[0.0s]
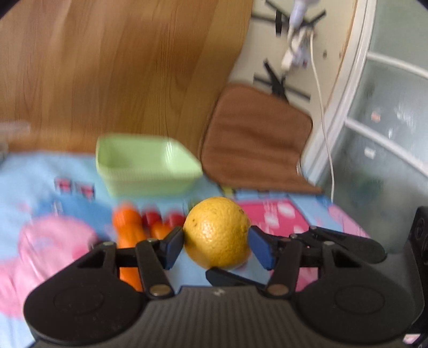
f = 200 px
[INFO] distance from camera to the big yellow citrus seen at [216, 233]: 13.5 cm
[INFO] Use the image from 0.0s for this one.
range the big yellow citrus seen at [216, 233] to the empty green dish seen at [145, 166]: 31.7 cm
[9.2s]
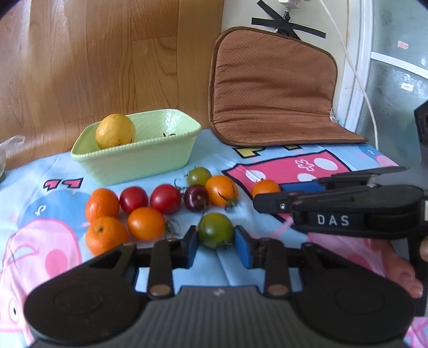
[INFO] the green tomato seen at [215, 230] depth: 14.4 cm
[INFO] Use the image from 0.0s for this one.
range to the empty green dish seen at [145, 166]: 40.2 cm
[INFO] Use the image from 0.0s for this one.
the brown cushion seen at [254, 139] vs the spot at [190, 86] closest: the spot at [190, 86]
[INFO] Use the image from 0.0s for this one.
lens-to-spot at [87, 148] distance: 37.8 cm
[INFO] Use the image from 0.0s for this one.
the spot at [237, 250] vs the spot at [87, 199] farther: the spot at [87, 199]
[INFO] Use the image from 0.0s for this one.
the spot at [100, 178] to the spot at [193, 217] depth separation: 16.0 cm
